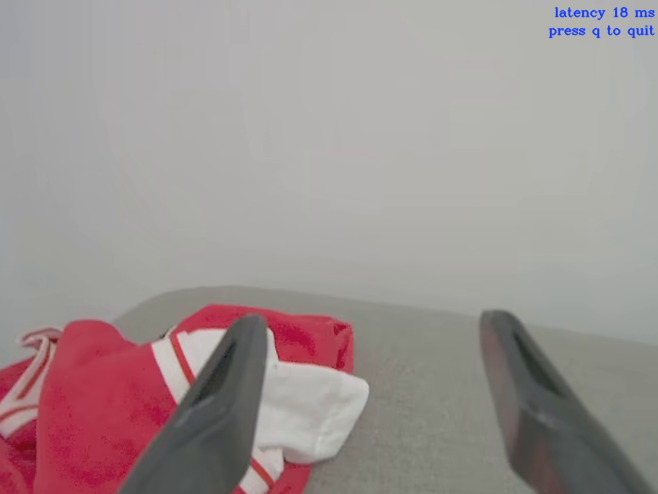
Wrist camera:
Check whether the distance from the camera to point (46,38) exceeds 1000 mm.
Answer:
no
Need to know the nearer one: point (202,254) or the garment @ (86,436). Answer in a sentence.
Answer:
That would be the garment @ (86,436).
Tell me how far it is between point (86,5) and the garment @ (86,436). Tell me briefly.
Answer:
Around 550 mm.
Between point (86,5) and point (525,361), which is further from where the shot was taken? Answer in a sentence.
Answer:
Point (86,5) sits farther back.
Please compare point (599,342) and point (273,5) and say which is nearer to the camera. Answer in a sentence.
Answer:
Point (599,342) is in front.
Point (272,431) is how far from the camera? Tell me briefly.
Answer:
Close to 282 mm.
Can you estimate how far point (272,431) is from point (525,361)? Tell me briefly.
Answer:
Roughly 220 mm.
